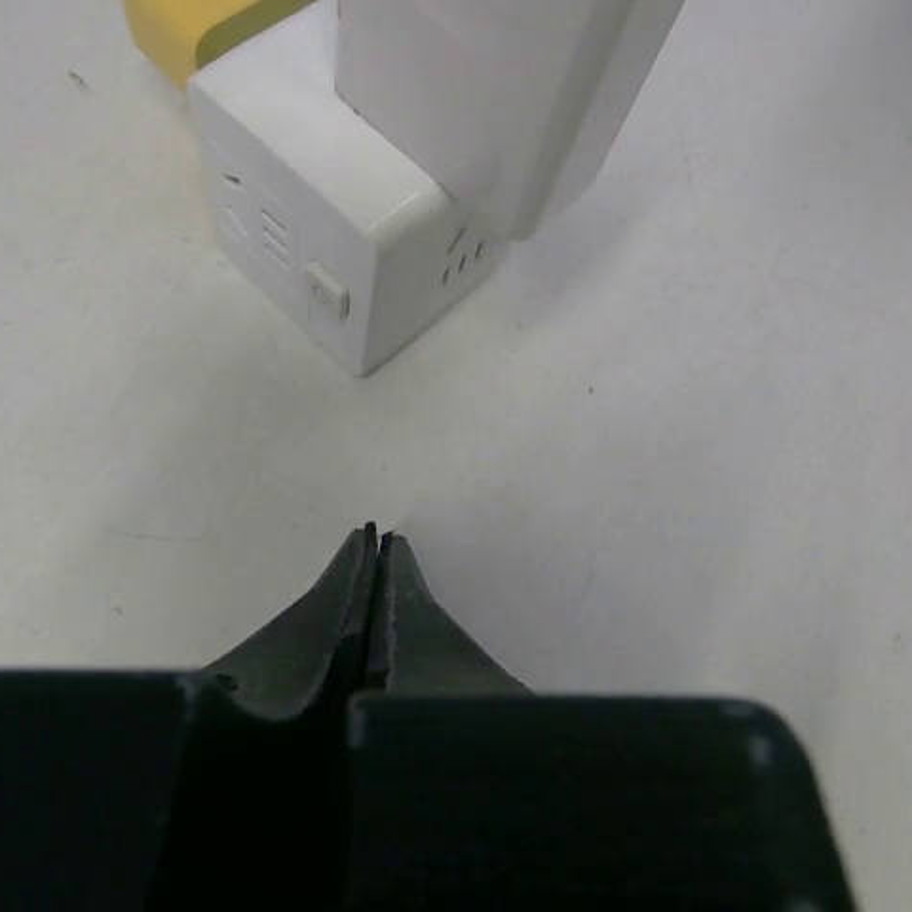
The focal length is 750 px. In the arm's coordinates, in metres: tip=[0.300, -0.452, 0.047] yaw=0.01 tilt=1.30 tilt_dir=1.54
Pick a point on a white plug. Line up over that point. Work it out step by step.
White plug: pixel (327, 217)
Going straight down, the gripper lands at: (369, 589)
Offset right in the image ~ -0.015 m
Offset up in the image ~ 0.062 m
Image right, in the arm's axes = (cos(yaw), sin(yaw)) = (cos(0.01), sin(0.01)) = (1.000, 0.010)
Image up, in the arm's axes = (-sin(yaw), cos(yaw)) = (-0.010, 1.000)
Move = offset right * image right + offset up * image up = -0.015 * (1.000, 0.010) + 0.062 * (-0.010, 1.000) = (-0.016, 0.062) m
Target = tip + move = (0.300, -0.452) + (-0.016, 0.062) = (0.284, -0.390) m
Length of the move = sqrt((-0.016)**2 + 0.062**2) = 0.064 m
Lined up before moving (within 0.02 m)? 0.064 >= 0.02, so no
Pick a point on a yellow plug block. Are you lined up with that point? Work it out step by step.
Yellow plug block: pixel (179, 37)
Going straight down, the gripper lands at: (369, 589)
Offset right in the image ~ -0.053 m
Offset up in the image ~ 0.118 m
Image right, in the arm's axes = (cos(yaw), sin(yaw)) = (cos(0.01), sin(0.01)) = (1.000, 0.010)
Image up, in the arm's axes = (-sin(yaw), cos(yaw)) = (-0.010, 1.000)
Move = offset right * image right + offset up * image up = -0.053 * (1.000, 0.010) + 0.118 * (-0.010, 1.000) = (-0.054, 0.117) m
Target = tip + move = (0.300, -0.452) + (-0.054, 0.117) = (0.246, -0.335) m
Length of the move = sqrt((-0.054)**2 + 0.117**2) = 0.129 m
Lined up (within 0.02 m)? 0.129 >= 0.02, so no
